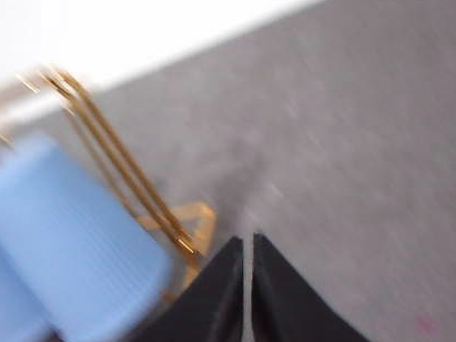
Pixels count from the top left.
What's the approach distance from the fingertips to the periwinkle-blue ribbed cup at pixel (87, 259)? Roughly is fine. 6 inches.
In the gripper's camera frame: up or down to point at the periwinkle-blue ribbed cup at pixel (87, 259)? Down.
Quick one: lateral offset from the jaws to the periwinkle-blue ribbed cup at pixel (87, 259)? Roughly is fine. 4 inches left.
